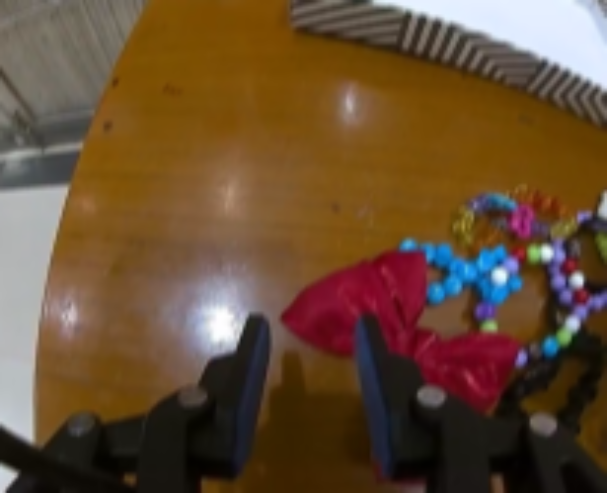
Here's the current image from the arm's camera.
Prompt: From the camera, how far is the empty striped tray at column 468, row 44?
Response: Approx. 8.1 inches

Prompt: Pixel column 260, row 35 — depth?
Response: Approx. 9.4 inches

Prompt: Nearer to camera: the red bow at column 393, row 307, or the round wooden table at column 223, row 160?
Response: The red bow

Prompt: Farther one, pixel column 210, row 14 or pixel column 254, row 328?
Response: Pixel column 210, row 14

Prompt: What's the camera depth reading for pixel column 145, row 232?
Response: Approx. 7.3 inches

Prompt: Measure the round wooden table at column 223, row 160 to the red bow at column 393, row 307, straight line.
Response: Approx. 4.7 inches

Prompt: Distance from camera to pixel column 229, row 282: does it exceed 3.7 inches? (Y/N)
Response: Y

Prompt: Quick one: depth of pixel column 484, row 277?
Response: Approx. 6.7 inches

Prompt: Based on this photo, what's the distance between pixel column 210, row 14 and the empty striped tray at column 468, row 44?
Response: Approx. 7.7 inches

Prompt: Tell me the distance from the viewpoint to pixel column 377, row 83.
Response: Approx. 8.8 inches

